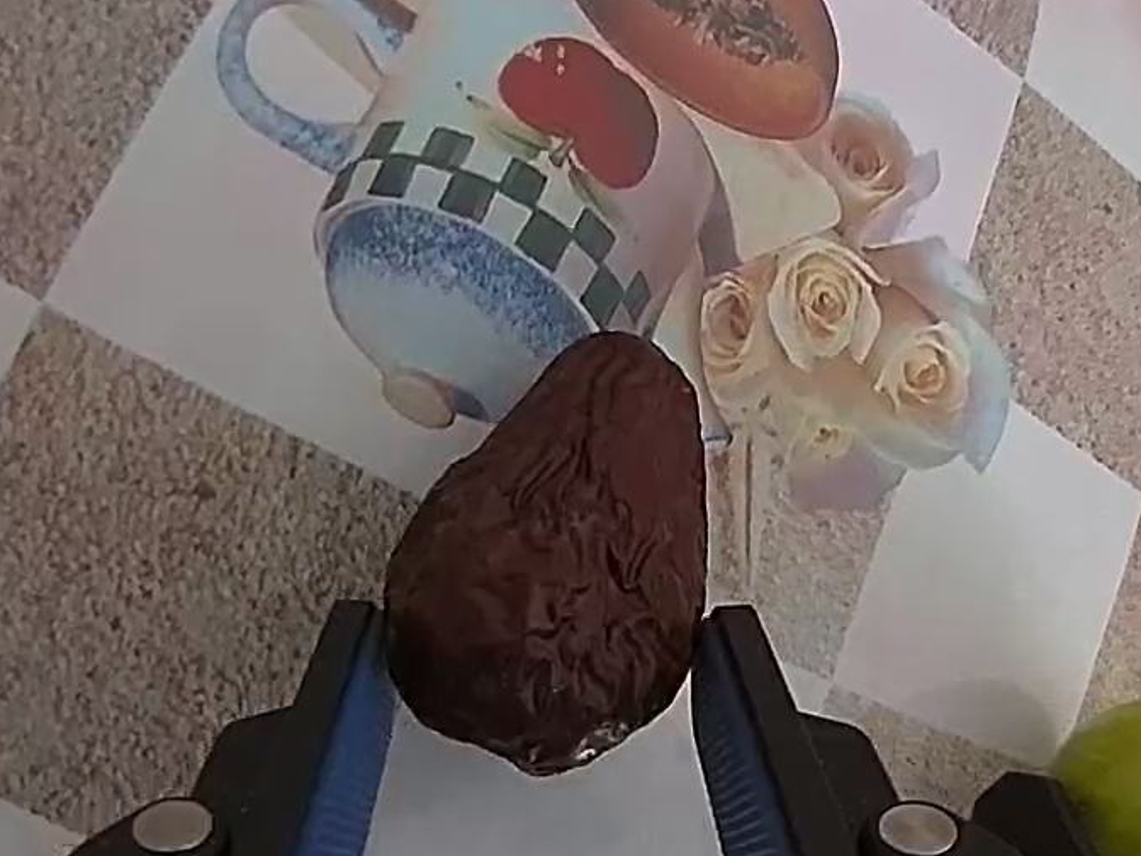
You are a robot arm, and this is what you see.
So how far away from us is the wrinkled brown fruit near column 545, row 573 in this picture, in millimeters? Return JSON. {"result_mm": 109}
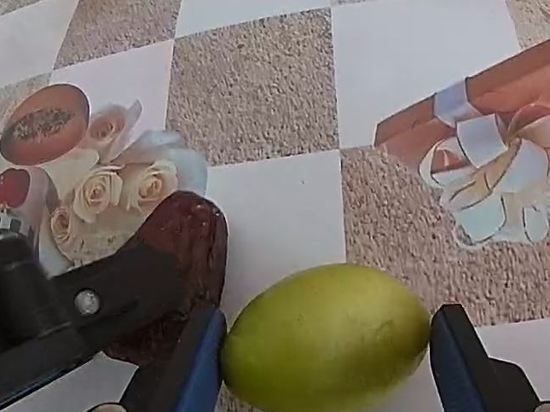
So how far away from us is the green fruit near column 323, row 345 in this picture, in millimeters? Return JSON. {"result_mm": 101}
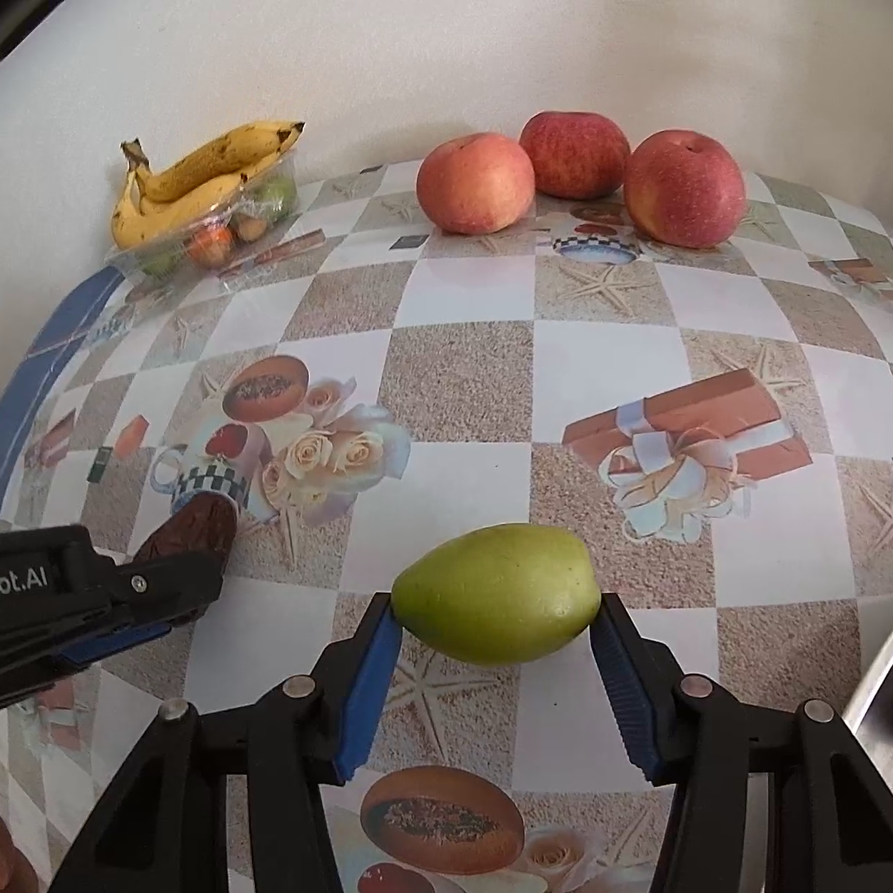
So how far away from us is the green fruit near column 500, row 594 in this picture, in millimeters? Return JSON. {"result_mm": 99}
